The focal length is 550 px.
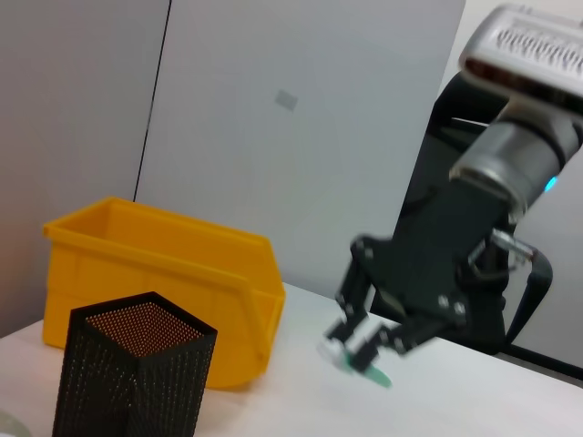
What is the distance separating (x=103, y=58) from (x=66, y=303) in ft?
0.991

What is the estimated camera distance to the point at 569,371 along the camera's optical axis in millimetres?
2772

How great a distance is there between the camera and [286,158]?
0.818m

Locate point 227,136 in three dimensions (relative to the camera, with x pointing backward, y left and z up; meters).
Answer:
(-0.824, 0.085, 0.126)

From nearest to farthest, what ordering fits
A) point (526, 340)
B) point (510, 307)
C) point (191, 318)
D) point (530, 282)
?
1. point (191, 318)
2. point (530, 282)
3. point (510, 307)
4. point (526, 340)

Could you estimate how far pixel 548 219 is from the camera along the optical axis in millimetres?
2467

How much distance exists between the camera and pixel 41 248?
618 mm

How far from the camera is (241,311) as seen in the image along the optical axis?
1.576 ft

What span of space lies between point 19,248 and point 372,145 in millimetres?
473

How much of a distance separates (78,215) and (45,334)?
11.3 centimetres

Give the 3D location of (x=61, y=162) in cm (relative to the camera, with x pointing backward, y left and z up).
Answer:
(-61.6, 24.6, 6.4)

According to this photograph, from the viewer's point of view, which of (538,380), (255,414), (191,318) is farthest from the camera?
(538,380)

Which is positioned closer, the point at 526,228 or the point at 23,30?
the point at 23,30

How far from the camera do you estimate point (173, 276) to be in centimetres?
47.7

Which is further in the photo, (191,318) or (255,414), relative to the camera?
(255,414)

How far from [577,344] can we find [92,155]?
259.9 centimetres

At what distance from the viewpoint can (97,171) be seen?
2.318ft

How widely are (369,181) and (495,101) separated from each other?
4.787 feet

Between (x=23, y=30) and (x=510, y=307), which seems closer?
(x=23, y=30)

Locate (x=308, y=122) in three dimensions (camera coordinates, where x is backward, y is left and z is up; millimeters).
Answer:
(-801, -34, 142)

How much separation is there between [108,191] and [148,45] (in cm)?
20.6

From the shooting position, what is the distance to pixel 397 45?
757 mm

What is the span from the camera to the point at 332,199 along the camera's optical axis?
0.820 meters
